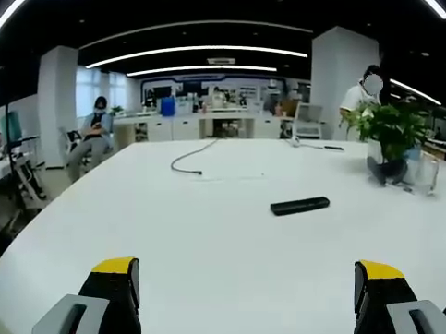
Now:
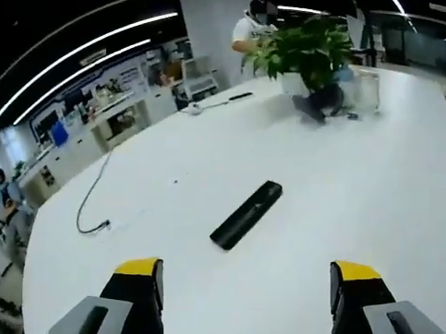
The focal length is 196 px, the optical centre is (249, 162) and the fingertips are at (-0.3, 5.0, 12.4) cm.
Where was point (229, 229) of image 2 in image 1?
[284, 206]
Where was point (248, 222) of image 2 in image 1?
[298, 209]
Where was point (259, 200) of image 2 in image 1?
[312, 202]
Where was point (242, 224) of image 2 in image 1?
[294, 208]
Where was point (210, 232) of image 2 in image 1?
[271, 205]
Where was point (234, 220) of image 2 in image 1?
[290, 204]
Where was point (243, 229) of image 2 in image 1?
[293, 210]
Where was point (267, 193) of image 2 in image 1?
[318, 201]
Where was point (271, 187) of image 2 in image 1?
[323, 200]
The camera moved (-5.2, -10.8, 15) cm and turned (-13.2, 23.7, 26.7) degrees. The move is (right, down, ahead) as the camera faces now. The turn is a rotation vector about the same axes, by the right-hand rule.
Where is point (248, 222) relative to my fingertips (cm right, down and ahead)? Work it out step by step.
Same point in image 1: (298, 209)
Lens distortion: small
Corrected for the turn = (298, 209) rotated by (13.2, -23.7, -26.7) degrees = (223, 156)
Shift in y = 156 - 222 = -66 px
Pixels from centre = 156 - 162 = -6 px
Depth = (focal length · move down - pixels from centre · move ahead) / shift = (196 · (-10.8) - (-6) · 15) / (-66) = (-2116.8 - (-90)) / (-66) = -2026.8 / (-66) = 30.7 cm
Right of the camera ≈ 0.0 cm
Down from the camera ≈ 9.8 cm
Offset = (right, down, depth) - fingertips = (0.0, 9.8, 30.7) - (-0.3, 5.0, 12.4) = (0.3, 4.8, 18.3) cm
Between the fingers? no
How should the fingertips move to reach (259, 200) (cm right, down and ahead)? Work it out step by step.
Same point in image 1: (312, 202)
Lens distortion: small
Corrected for the turn = (312, 202) rotated by (13.2, -23.7, -26.7) degrees = (231, 144)
Shift in y = 144 - 200 = -56 px
Pixels from centre = 144 - 162 = -18 px
Depth = (focal length · move down - pixels from centre · move ahead) / shift = (196 · (-10.8) - (-18) · 15) / (-56) = (-2116.8 - (-270)) / (-56) = -1846.8 / (-56) = 33.0 cm
Right of the camera = (x - centre x) · depth / focal length = (259 - 249) · 33.0 / 196 = 1.7 cm
Down from the camera = (y - centre y) · depth / focal length = (200 - 162) · 33.0 / 196 = 6.4 cm
Offset = (right, down, depth) - fingertips = (1.7, 6.4, 33.0) - (-0.3, 5.0, 12.4) = (2.0, 1.4, 20.6) cm
Between the fingers? no
